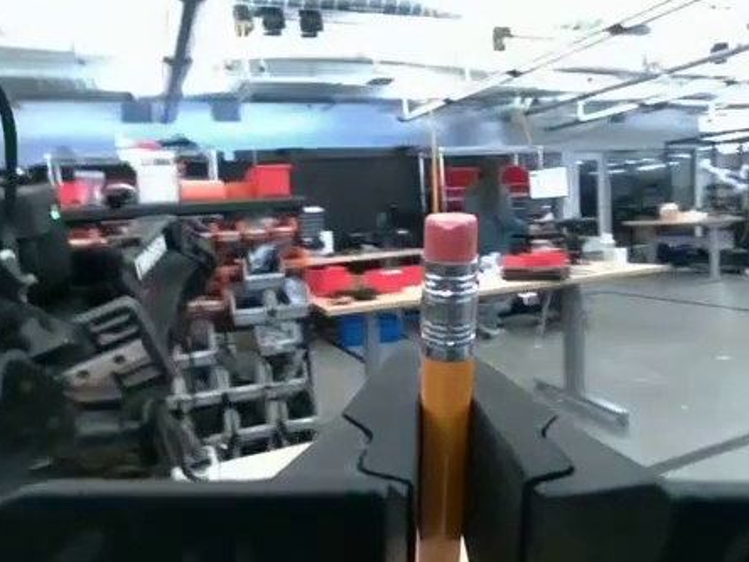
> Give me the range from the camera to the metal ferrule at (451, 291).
The metal ferrule at (451, 291) appears at a camera distance of 7.4 cm.
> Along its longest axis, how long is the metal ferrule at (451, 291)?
At its longest, the metal ferrule at (451, 291) measures roughly 1.4 cm.
